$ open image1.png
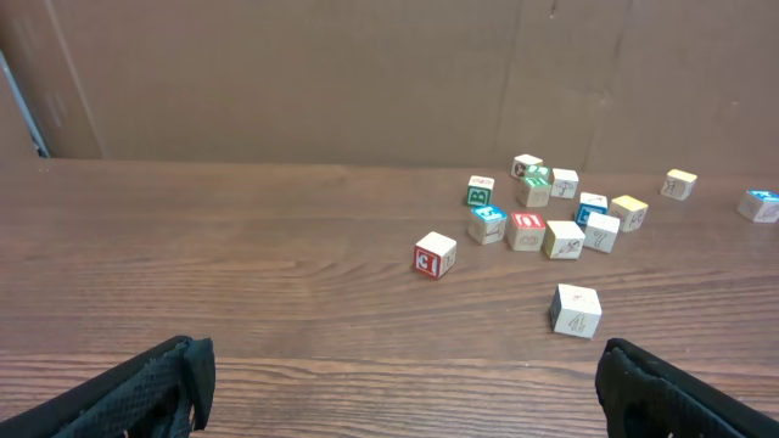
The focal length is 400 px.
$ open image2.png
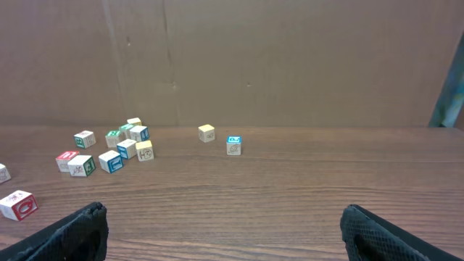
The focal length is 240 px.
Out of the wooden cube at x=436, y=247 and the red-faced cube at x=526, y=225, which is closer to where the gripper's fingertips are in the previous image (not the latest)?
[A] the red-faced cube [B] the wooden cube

[B] the wooden cube

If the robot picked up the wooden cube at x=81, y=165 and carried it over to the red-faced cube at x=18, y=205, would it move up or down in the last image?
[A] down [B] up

[A] down

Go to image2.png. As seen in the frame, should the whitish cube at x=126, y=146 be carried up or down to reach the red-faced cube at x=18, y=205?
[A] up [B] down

[B] down

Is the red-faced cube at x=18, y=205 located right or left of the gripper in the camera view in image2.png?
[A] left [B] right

[A] left

